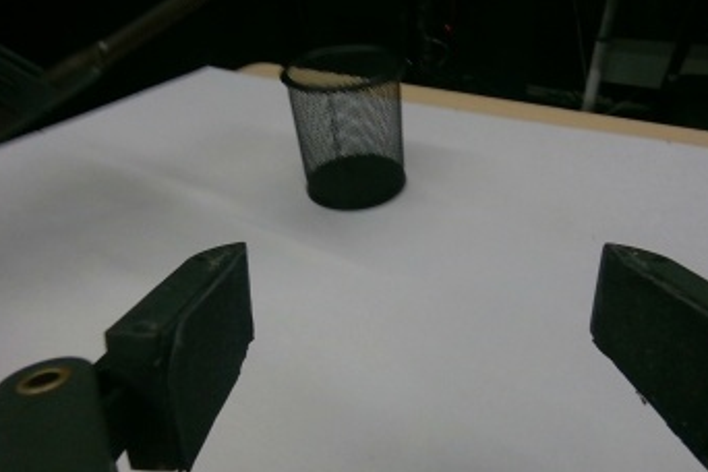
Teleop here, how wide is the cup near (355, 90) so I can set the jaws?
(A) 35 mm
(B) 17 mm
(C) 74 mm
(C) 74 mm
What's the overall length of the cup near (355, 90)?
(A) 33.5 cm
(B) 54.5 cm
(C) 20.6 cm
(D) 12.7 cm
(D) 12.7 cm
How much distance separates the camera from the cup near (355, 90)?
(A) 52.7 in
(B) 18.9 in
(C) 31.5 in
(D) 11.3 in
(D) 11.3 in
